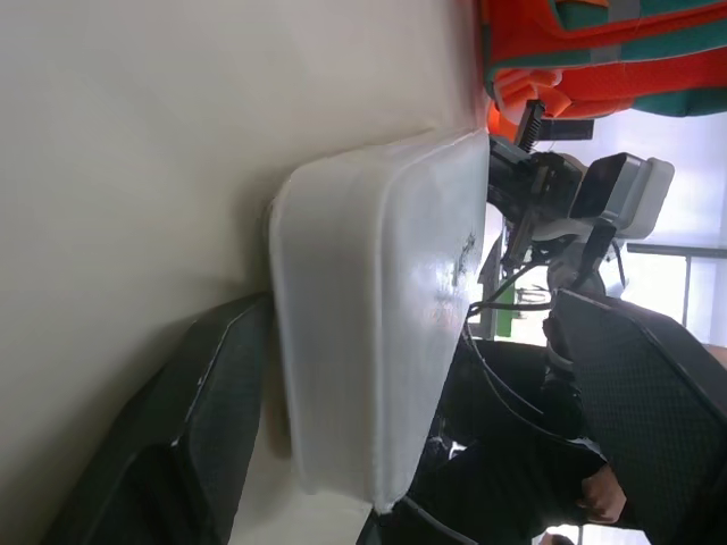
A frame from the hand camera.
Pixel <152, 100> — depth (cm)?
It's roughly 6.9 centimetres from the lens.
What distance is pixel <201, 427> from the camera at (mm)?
About 61 millimetres from the camera.
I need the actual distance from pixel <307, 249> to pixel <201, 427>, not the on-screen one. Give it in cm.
Close to 3.5 centimetres.
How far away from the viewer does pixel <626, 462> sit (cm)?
7.6 centimetres from the camera.
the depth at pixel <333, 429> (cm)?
Roughly 9.4 centimetres from the viewpoint.
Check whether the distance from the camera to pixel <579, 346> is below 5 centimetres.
No
